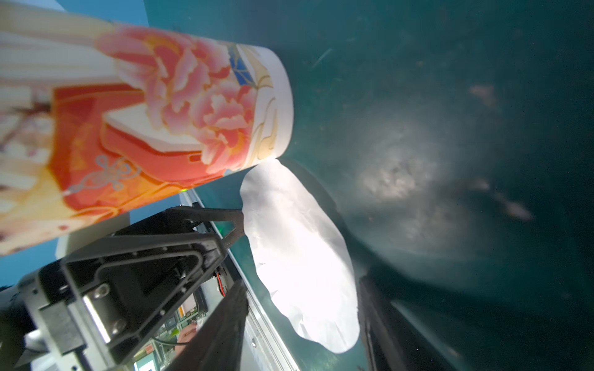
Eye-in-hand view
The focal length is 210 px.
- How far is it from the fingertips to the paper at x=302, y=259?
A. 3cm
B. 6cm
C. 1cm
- A.
